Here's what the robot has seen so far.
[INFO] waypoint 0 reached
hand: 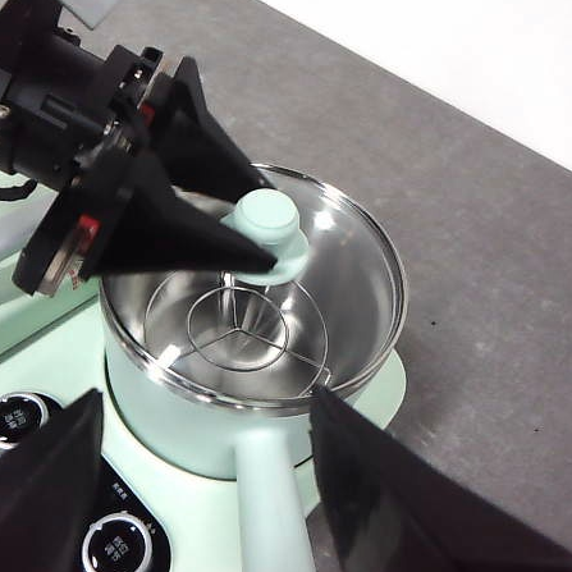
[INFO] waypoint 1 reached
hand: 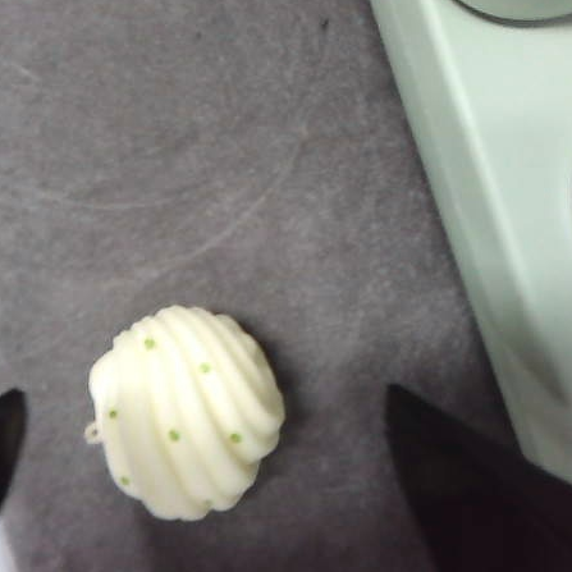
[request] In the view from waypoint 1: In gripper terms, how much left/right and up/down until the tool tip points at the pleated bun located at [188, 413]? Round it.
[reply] 1 cm left / 2 cm down
